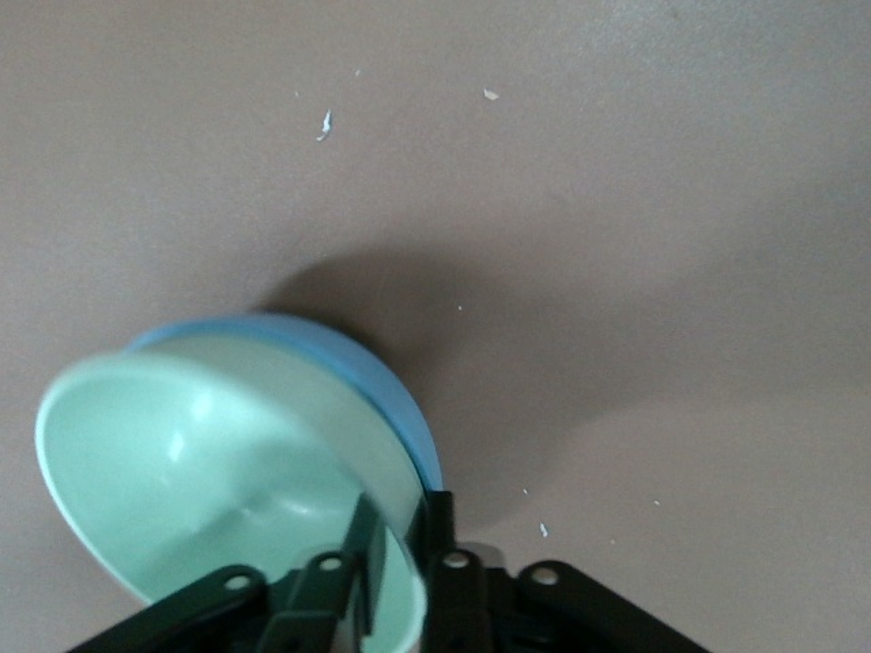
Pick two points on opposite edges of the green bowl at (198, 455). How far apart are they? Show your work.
True span ≈ 11.3 cm
Edge pixels: (36, 433), (411, 519)
Span in the image = √((411 − 36)² + (519 − 433)²) = 385 px
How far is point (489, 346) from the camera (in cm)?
19.7
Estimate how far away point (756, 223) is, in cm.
17.0
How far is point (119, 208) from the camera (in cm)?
20.1
